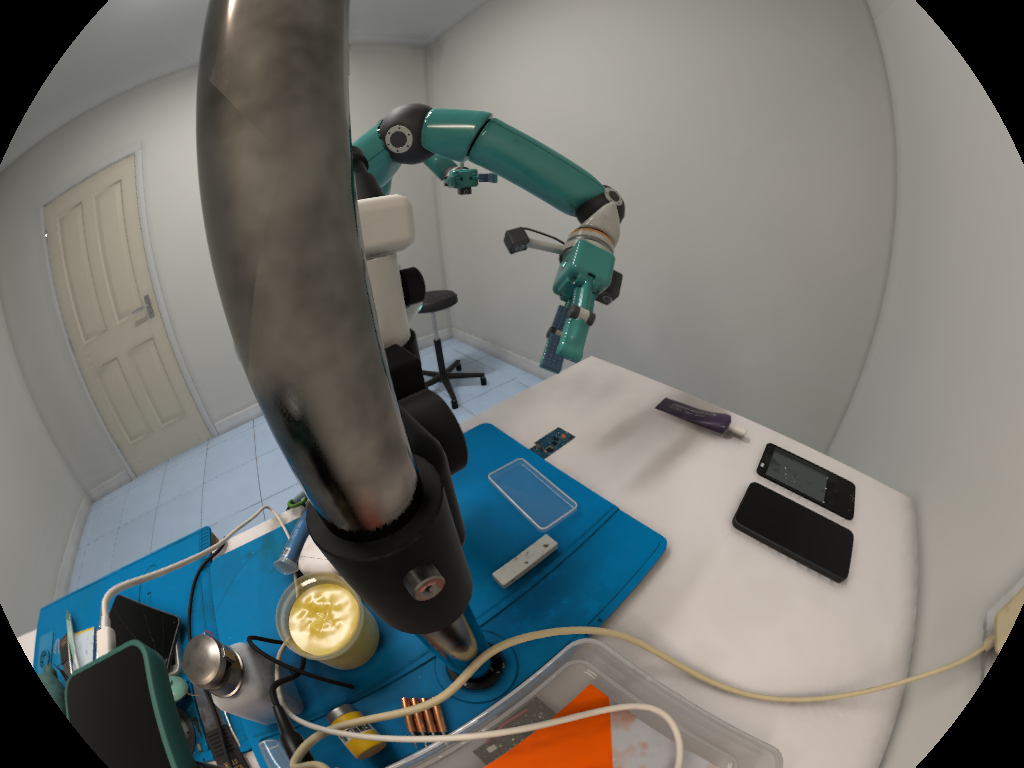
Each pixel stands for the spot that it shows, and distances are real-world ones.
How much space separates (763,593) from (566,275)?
0.394 m

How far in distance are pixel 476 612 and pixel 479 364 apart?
2.135m

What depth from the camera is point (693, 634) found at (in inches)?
7.56

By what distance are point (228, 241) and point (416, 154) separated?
43.6 centimetres

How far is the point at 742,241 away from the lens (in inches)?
36.34

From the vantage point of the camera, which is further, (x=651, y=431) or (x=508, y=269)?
(x=508, y=269)

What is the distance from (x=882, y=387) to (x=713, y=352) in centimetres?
73.2

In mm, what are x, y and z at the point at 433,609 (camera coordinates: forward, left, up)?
(88, 25, -71)

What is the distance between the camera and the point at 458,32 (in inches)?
51.94

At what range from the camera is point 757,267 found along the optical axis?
0.918 meters

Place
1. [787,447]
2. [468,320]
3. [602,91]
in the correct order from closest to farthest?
[787,447]
[602,91]
[468,320]

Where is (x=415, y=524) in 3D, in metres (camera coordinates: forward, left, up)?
(0.076, 0.024, -0.035)

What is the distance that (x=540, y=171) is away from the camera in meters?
0.363

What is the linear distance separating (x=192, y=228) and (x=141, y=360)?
888 mm

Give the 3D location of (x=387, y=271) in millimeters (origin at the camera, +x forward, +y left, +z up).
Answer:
(190, 77, 70)

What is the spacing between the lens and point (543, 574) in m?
0.257

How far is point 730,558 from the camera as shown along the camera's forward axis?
0.246 m

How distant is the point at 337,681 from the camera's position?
0.154 meters

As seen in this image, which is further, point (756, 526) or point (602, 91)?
point (602, 91)

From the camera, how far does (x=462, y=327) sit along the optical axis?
263.8 centimetres

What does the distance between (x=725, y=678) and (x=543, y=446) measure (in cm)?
33.4

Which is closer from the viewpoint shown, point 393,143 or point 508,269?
point 393,143

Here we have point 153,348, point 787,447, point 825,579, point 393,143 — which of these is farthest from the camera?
point 153,348
